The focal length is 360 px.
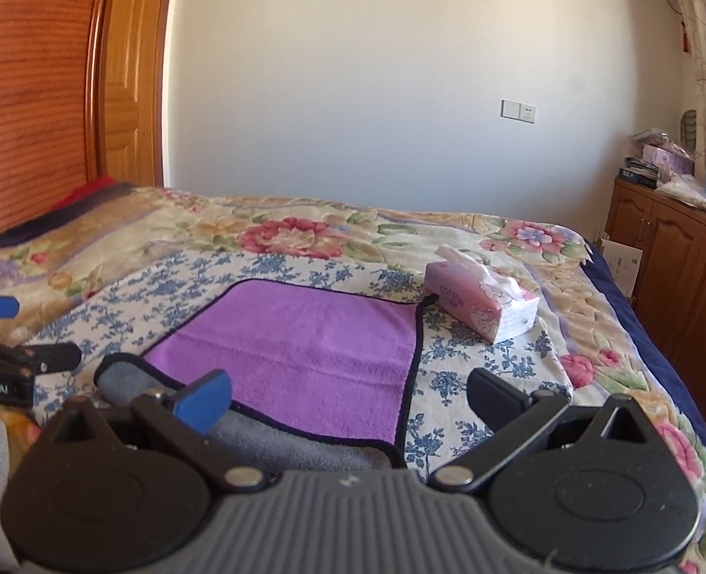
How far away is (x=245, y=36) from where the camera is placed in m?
1.509

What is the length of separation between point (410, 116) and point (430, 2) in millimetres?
629

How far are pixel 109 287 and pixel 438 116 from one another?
5.079ft

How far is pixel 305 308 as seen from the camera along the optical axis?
487mm

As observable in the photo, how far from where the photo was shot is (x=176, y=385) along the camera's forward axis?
0.298m

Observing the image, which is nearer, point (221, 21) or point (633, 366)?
point (633, 366)

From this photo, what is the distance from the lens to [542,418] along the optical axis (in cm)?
7.3

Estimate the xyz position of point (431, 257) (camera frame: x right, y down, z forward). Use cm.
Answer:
(16.7, -6.4, 75.3)

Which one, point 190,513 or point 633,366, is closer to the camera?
point 190,513

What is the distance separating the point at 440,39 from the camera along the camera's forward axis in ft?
4.491

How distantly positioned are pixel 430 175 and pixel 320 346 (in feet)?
4.780

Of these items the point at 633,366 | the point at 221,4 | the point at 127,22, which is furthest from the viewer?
the point at 221,4

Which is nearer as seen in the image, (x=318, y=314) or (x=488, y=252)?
(x=318, y=314)

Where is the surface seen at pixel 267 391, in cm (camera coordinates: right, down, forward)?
(-8.3, 10.1, 33.0)

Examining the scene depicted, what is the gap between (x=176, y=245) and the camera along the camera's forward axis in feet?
2.450

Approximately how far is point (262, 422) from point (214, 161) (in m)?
1.914

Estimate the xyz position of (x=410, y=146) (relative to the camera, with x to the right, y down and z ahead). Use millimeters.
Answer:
(278, -682, 1624)

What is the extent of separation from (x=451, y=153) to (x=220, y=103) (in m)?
1.265

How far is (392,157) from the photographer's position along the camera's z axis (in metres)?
1.664

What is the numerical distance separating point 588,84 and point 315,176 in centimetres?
152.0

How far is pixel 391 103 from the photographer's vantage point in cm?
155.4

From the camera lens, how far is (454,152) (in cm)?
159.0

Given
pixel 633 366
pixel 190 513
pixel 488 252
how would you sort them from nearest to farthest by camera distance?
pixel 190 513
pixel 633 366
pixel 488 252
